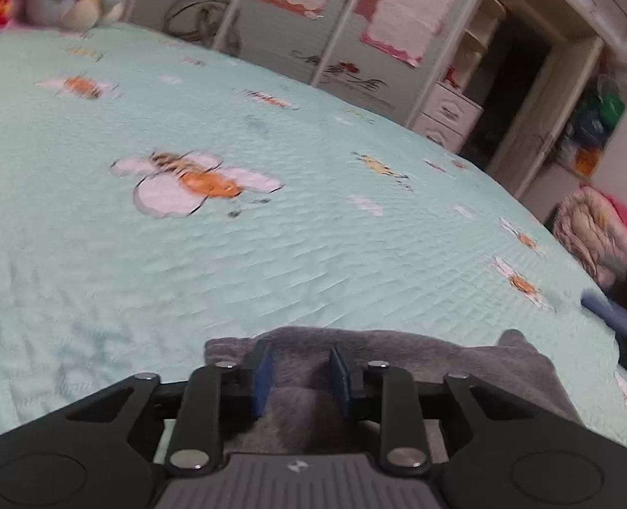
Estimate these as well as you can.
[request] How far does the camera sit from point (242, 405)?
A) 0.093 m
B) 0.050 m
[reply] A) 0.093 m
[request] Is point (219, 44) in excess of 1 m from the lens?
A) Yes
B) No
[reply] A) Yes
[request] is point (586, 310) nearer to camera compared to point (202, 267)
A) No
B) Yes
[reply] A) No
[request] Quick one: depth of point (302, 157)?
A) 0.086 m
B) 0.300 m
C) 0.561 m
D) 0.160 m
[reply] C) 0.561 m
